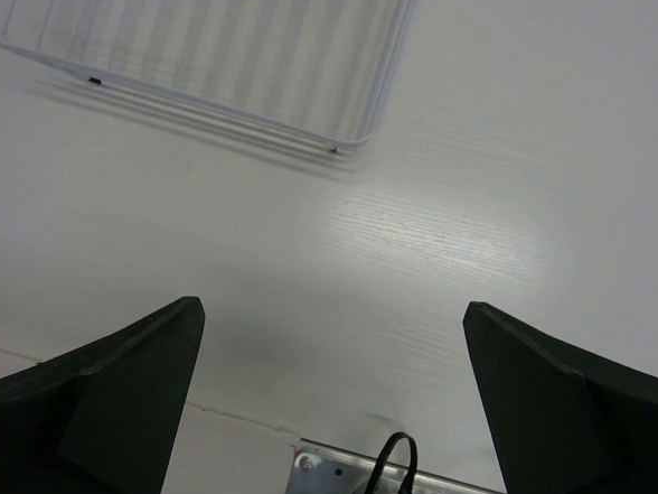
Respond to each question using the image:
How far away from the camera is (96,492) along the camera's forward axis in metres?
0.086

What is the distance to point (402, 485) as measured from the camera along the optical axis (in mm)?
385

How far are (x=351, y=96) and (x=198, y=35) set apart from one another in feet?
0.509

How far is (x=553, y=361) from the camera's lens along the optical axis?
90 millimetres

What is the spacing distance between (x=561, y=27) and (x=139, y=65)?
15.52 inches

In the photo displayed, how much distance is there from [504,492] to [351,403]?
0.160 m

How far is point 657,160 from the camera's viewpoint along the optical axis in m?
0.393

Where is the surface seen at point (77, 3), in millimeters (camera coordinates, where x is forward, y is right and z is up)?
(416, -237, 230)

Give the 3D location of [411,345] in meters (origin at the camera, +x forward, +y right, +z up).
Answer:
(0.398, 0.075, -0.089)

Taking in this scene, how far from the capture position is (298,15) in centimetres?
40.8

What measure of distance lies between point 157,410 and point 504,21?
0.433 m

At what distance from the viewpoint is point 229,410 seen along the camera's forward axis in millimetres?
403

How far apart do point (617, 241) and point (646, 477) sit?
39.7 cm

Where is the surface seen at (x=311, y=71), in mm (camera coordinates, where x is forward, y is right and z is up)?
(406, -16, 162)

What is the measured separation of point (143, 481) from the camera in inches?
4.19

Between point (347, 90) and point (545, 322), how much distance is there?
0.914 ft

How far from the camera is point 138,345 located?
103mm

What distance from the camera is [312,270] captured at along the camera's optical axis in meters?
0.403
